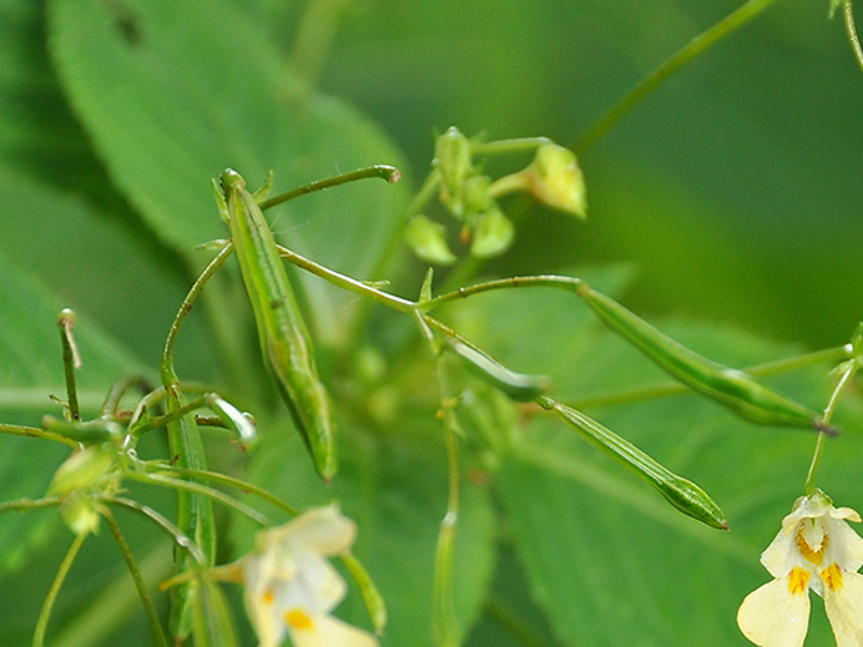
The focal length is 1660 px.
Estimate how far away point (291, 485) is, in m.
0.138
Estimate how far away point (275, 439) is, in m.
0.139
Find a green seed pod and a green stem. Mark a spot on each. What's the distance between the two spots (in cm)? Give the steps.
Green seed pod: pixel (281, 324), depth ≈ 9.0 cm
Green stem: pixel (154, 621), depth ≈ 9.4 cm
Difference in the image plane ≈ 1.8 cm
Depth difference = 9.4 − 9.0 = 0.4 cm
Distance = √(difference in the image plane² + depth difference²) = √(1.8² + 0.4²) = 1.8 cm
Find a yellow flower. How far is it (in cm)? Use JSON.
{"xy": [306, 607], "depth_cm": 9.1}
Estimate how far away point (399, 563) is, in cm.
14.1
